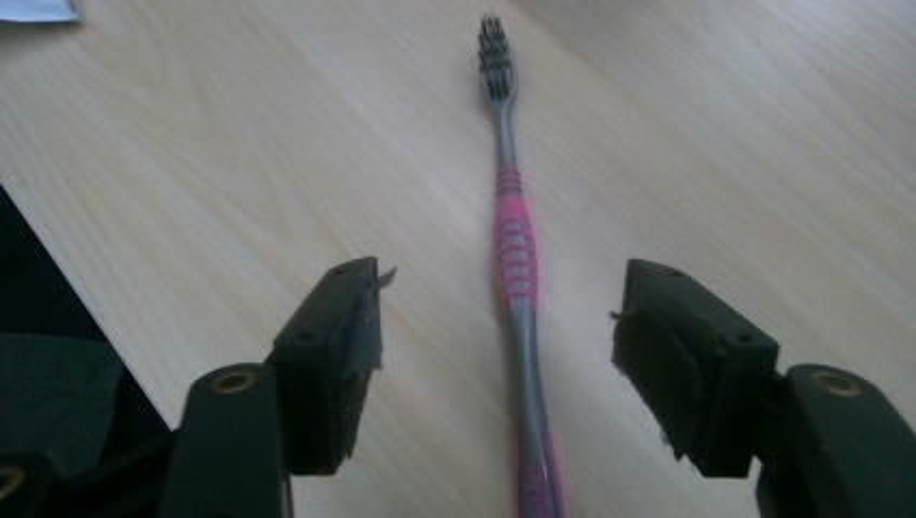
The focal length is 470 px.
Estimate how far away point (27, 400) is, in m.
0.22
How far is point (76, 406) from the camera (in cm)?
22.5
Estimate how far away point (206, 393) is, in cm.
6.2
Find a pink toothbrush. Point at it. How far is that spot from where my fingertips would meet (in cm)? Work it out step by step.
Where the fingertips would meet: pixel (494, 286), depth ≈ 11.2 cm
Pink toothbrush: pixel (513, 234), depth ≈ 15.2 cm
Ahead = object depth - fingertip depth = 15.2 - 11.2 = 4.0 cm
Right of the fingertips ≈ 0.9 cm
Down from the fingertips ≈ -1.4 cm
Total distance = √(ahead² + right² + down²) = √(4.0² + 0.9² + (-1.4)²) = 4.3 cm
